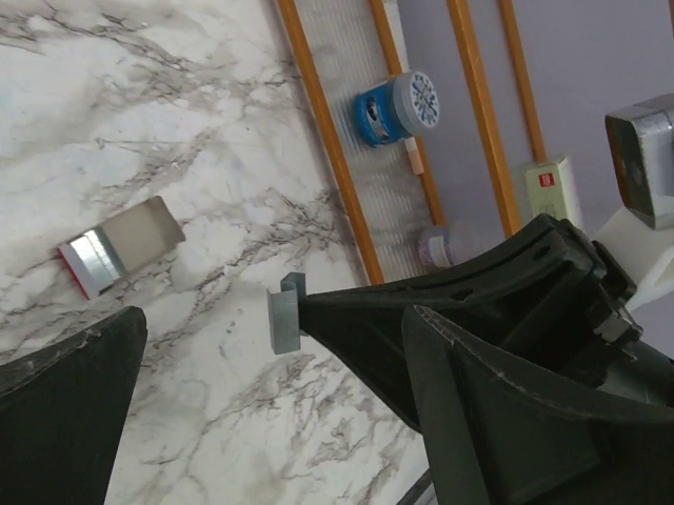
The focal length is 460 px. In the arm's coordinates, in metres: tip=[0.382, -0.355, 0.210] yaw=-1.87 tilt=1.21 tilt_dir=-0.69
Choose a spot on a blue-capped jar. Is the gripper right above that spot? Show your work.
Blue-capped jar: at (397, 109)
Spot straight below the gripper: (59, 325)
Offset right in the picture: about 0.273 m
Offset up in the picture: about 0.219 m
Picture right, in the arm's axes = (cos(yaw), sin(yaw)) = (cos(-1.87), sin(-1.87)) = (-0.295, -0.956)
Picture up, in the arm's axes = (-sin(yaw), cos(yaw)) = (0.956, -0.295)
Move = offset right * picture right + offset up * picture up = 0.273 * (-0.295, -0.956) + 0.219 * (0.956, -0.295) = (0.129, -0.326) m
Goal = tip + move = (0.382, -0.355) + (0.129, -0.326) = (0.511, -0.681) m
Distance to move = sqrt(0.129^2 + (-0.326)^2) = 0.351 m
Lined up (within 0.02 m)? 0.351 >= 0.02, so no
